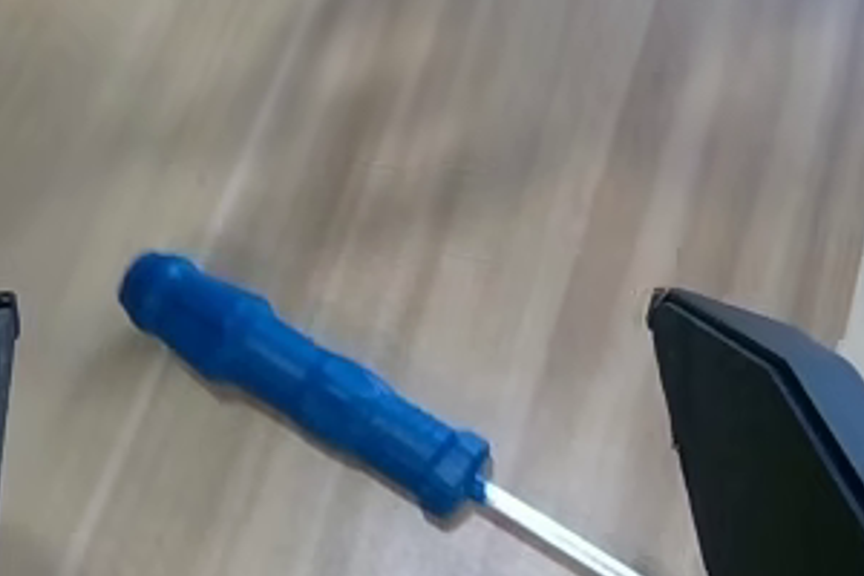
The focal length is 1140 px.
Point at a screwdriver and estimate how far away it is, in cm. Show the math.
Position in the image: (214, 324)
Edges: (415, 499), (458, 430)
Size in the image = sqrt((458 - 415)**2 + (499 - 430)**2) = 81 px
Physical size ~ 1.6 cm
Depth = focal length * physical size / size in the image = 1140 * 1.6 / 81 = 22.5 cm
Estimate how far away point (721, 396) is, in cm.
11.3
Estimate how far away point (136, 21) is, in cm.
29.1
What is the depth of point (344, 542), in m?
0.235
